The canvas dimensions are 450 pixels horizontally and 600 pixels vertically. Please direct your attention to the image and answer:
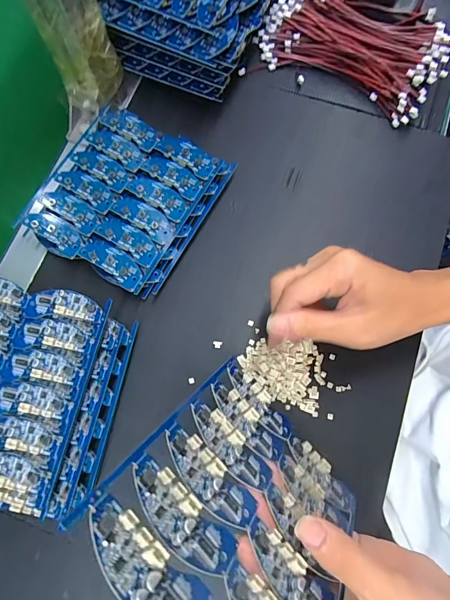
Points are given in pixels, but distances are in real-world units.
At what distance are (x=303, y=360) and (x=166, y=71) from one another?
1.083 feet

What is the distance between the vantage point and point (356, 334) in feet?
0.803

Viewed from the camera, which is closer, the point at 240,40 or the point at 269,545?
the point at 269,545

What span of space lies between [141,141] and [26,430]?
28.1cm

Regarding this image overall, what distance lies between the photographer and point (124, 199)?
14.03 inches

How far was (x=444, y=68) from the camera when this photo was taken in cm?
38.9

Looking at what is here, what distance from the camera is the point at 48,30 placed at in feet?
1.071

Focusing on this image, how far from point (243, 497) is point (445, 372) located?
341 millimetres

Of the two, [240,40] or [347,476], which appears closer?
[347,476]

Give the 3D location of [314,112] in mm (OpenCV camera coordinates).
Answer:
(100, -208, 412)

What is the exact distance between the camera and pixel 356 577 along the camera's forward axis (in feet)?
0.594

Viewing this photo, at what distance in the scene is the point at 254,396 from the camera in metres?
0.261

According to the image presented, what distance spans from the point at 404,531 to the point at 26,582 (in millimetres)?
381

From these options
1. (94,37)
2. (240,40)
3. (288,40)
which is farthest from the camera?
(288,40)

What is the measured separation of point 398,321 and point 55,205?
1.036 feet

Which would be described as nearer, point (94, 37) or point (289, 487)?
point (289, 487)

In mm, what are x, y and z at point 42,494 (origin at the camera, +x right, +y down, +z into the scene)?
(-132, 141, 266)

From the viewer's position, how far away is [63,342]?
0.974 ft

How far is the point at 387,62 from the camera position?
15.68 inches

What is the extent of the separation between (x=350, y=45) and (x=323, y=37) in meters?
0.032

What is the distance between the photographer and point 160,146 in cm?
37.4

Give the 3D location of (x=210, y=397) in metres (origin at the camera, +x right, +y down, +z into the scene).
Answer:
(-0.009, 0.062, 0.229)

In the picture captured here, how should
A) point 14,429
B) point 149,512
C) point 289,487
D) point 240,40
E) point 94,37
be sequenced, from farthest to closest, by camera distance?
1. point 240,40
2. point 94,37
3. point 14,429
4. point 289,487
5. point 149,512
